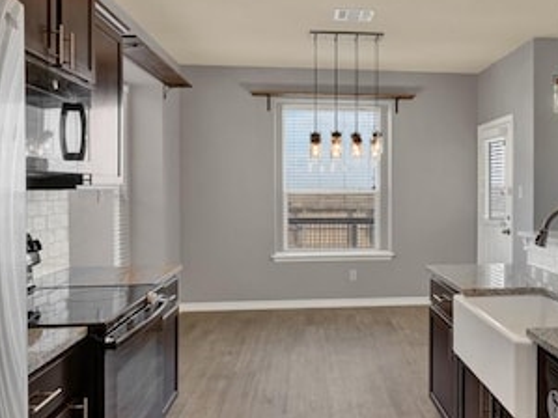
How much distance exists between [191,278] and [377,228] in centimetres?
220

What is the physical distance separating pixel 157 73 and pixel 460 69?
332cm

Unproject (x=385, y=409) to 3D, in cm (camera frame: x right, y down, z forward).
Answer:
(71, 131, 364)

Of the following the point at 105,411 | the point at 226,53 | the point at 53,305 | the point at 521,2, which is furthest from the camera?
the point at 226,53

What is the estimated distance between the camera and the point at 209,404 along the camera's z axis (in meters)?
3.97

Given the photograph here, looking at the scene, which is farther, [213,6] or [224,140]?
[224,140]

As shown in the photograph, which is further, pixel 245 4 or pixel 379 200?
pixel 379 200

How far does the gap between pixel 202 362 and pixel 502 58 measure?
4.18m

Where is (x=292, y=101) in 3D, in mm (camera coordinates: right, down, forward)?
(186, -1246, 6586)

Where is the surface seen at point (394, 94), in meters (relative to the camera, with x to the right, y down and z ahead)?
(1.34, -1.33, 6.30)

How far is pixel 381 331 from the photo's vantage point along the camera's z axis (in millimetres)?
5507

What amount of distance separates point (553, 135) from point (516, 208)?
87 cm

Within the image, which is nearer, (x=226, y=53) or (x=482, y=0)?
(x=482, y=0)

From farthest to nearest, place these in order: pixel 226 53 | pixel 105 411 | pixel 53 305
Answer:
1. pixel 226 53
2. pixel 53 305
3. pixel 105 411

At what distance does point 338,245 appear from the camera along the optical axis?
6766mm

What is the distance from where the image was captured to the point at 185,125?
6.66 m

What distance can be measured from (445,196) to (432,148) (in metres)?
0.61

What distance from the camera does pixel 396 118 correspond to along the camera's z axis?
6.51 m

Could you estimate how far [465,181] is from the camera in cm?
653

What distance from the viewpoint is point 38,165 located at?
91.8 inches

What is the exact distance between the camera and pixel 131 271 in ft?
11.7

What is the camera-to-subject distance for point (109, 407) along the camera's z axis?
7.42 feet

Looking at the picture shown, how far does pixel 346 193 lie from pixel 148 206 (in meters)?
2.16
